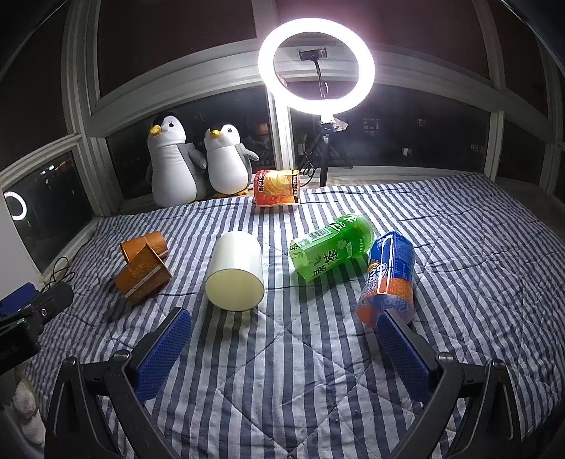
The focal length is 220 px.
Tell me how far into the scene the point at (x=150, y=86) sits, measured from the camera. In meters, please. Roughly 0.473 m.
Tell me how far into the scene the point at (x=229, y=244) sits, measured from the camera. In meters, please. Roughly 0.283 m.
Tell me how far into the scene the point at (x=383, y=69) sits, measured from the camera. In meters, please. Roughly 0.454 m.
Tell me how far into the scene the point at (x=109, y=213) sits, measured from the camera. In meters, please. Roughly 0.694 m.
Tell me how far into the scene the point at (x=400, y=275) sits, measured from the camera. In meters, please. Roughly 0.214 m.
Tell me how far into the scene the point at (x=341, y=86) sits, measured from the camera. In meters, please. Roughly 0.510 m.
